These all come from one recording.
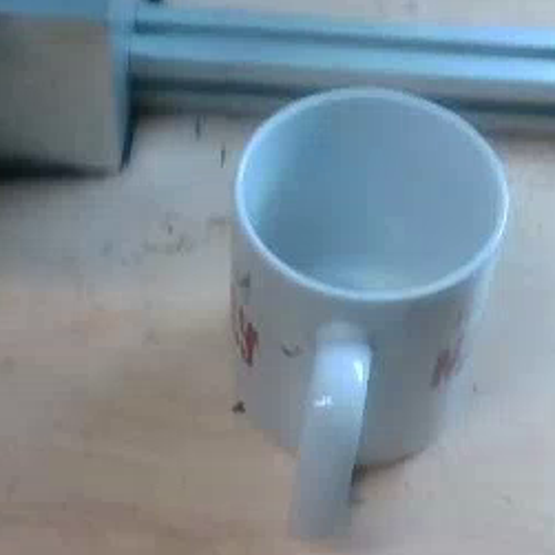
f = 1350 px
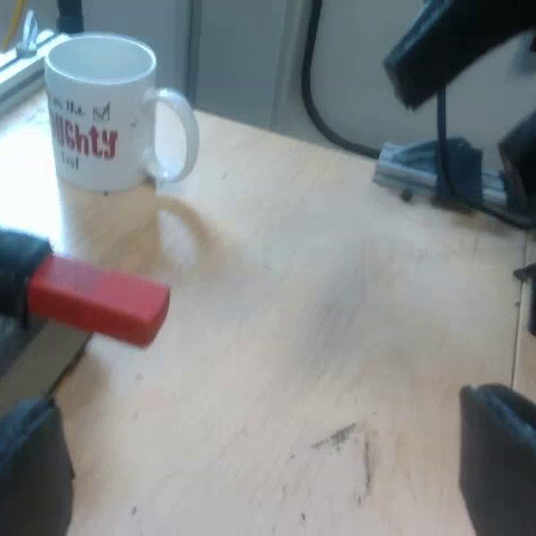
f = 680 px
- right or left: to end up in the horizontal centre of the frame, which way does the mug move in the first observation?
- left
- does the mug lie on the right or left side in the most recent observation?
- left
